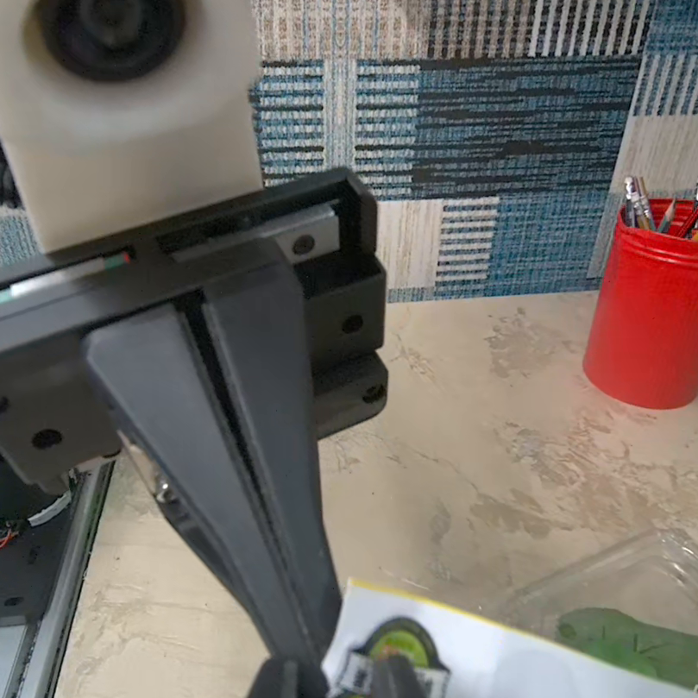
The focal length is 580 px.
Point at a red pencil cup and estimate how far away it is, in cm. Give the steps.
Pixel: (669, 288)
Edge pixels: (625, 401), (684, 239)
Apparent span = √((684 - 625)² + (401 - 239)²) = 172 px
True span ≈ 14.9 cm
Distance from the camera = focal length × true span / apparent span = 580 × 14.9 / 172 = 50.2 cm
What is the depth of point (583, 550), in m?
0.42
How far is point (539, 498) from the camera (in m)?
0.46
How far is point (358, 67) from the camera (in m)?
0.62
